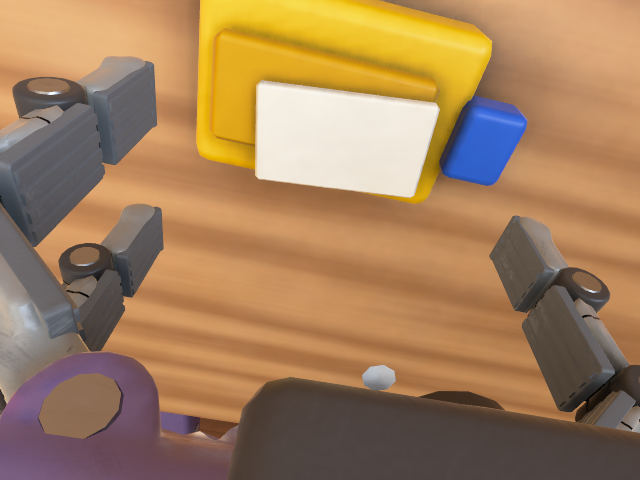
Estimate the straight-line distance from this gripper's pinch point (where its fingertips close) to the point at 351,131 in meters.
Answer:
0.049

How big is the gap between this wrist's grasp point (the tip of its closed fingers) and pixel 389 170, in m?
0.055

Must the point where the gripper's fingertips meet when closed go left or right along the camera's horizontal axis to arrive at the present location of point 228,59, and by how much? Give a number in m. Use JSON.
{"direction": "left", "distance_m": 0.045}

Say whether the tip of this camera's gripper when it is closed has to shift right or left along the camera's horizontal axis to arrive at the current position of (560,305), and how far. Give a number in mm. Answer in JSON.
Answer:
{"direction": "right", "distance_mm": 63}

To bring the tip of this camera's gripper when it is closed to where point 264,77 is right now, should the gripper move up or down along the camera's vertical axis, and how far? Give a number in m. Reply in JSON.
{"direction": "up", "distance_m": 0.057}

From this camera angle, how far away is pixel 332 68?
17.6cm

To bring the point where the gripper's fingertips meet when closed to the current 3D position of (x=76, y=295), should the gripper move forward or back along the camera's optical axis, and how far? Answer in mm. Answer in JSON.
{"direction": "back", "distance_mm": 34}

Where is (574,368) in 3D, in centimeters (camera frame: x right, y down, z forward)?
(6.7, 3.4, 10.9)

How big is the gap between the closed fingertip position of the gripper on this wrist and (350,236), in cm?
13.2

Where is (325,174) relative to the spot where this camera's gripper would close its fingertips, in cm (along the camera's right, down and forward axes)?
(-0.3, -1.8, 4.7)

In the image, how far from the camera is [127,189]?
0.271 meters

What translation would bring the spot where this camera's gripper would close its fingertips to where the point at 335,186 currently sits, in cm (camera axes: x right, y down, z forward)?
(0.2, -1.3, 5.1)

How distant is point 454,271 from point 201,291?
0.192m

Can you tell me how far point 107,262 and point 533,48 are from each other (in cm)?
21.3

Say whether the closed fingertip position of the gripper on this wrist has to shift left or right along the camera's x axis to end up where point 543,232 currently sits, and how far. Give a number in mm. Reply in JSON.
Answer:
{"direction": "right", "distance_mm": 72}

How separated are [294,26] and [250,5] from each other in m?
0.020

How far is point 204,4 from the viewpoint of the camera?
0.175 metres

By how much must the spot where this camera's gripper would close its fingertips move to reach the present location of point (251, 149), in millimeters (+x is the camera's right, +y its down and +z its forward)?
(-41, -33, 59)

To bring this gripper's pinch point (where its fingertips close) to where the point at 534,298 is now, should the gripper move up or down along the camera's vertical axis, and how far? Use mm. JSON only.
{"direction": "down", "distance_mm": 33}

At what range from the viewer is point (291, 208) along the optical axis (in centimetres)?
27.2
